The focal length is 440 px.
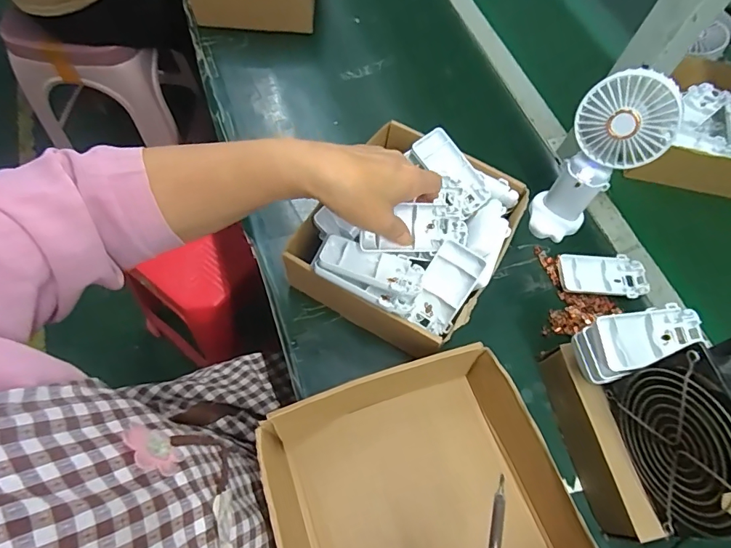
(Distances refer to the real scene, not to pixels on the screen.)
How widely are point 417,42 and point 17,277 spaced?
59.4cm

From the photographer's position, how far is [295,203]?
52.7 cm

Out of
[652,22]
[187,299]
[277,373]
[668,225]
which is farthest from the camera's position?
[187,299]

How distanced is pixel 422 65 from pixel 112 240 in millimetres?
497

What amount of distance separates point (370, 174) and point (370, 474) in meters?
0.267

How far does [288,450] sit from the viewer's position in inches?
15.86

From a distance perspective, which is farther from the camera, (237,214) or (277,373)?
(277,373)

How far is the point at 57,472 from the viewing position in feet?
0.731

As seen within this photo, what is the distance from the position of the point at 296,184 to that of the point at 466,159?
0.233 metres

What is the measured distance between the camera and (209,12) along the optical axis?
2.092 ft

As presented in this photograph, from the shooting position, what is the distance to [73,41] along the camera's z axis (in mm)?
980

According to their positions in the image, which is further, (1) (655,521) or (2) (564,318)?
(2) (564,318)

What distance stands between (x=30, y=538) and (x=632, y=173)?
67.7 cm

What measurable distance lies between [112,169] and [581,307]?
18.48 inches

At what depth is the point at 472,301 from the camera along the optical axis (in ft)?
1.341

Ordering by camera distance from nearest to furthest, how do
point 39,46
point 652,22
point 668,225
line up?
point 652,22, point 668,225, point 39,46

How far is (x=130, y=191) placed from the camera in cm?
32.9

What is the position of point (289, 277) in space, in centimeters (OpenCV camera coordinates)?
(-8.1, 0.4, 47.2)

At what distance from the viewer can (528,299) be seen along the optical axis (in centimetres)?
49.1

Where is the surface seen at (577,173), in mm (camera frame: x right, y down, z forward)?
(225, -107, 471)

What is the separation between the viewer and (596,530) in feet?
1.309

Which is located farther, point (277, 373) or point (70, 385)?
point (277, 373)

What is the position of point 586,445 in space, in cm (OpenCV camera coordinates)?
(20.1, 15.7, 40.4)
